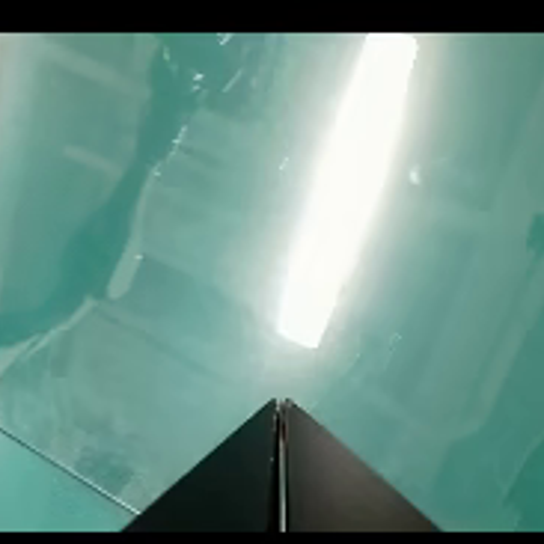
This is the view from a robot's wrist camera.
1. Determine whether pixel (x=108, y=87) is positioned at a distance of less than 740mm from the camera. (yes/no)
yes
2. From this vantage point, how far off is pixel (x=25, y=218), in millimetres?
Close to 529mm.
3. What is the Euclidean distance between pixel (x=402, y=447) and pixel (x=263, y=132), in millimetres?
About 226mm apart.
